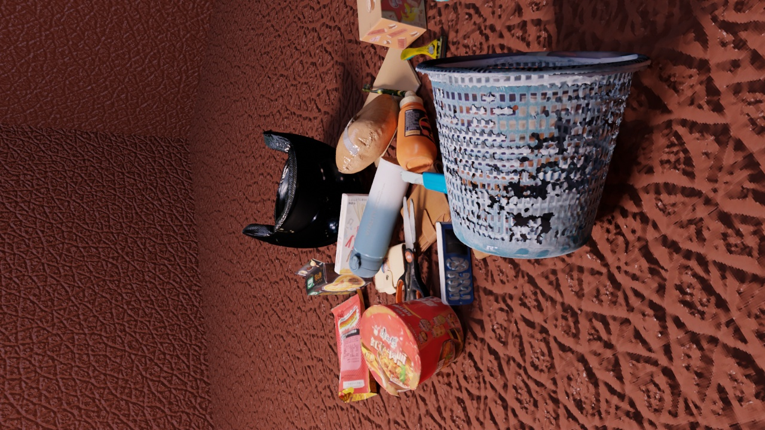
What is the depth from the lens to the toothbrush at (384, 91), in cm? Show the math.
Opposite edges: (362, 87), (405, 93)
Physical size across the line of sight ≈ 8.3 cm
Apparent size = sqrt((405 - 362)^2 + (93 - 87)^2) = 43 px
Focal length ≈ 550 px
Distance from the camera = focal length * physical size / apparent size = 550 * 8.3 / 43 = 106.2 cm
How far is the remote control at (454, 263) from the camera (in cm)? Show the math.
Opposite edges: (450, 222), (456, 305)
Physical size across the line of sight ≈ 12.3 cm
Apparent size = sqrt((456 - 450)^2 + (305 - 222)^2) = 83 px
Distance from the camera = focal length * physical size / apparent size = 550 * 12.3 / 83 = 81.5 cm
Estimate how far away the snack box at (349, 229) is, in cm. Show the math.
Opposite edges: (355, 193), (346, 274)
Physical size across the line of sight ≈ 15.7 cm
Apparent size = sqrt((355 - 346)^2 + (274 - 193)^2) = 81 px
Distance from the camera = focal length * physical size / apparent size = 550 * 15.7 / 81 = 106.6 cm
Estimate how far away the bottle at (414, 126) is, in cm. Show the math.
Opposite edges: (411, 91), (411, 172)
Physical size across the line of sight ≈ 13.6 cm
Apparent size = 172 - 91 = 81 px
Distance from the camera = focal length * physical size / apparent size = 550 * 13.6 / 81 = 92.3 cm
